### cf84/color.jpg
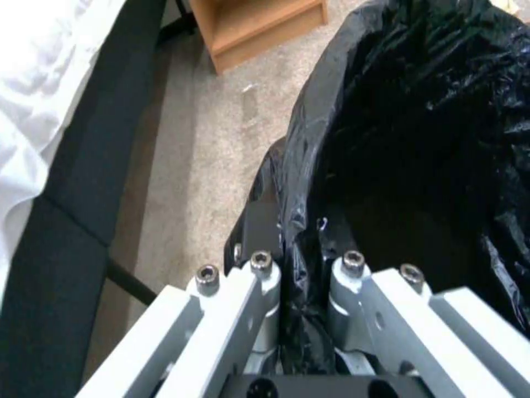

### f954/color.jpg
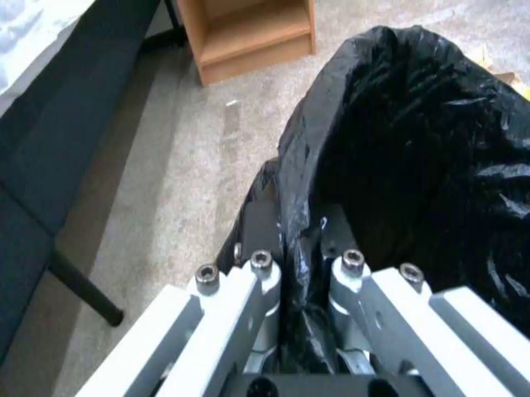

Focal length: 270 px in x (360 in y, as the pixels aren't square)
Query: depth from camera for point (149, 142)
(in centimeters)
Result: It's roughly 82 centimeters from the lens.
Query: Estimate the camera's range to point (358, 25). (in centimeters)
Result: The depth is 92 centimeters.
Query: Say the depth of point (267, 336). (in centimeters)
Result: Maybe 9 centimeters.
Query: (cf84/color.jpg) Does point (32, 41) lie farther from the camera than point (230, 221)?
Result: No
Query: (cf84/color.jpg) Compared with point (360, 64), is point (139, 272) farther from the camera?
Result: Yes
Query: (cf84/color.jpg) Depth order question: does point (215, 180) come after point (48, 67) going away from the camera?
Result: Yes
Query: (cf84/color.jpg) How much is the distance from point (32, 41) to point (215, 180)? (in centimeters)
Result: Just about 43 centimeters.
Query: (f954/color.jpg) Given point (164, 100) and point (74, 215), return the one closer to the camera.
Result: The closer one is point (74, 215).
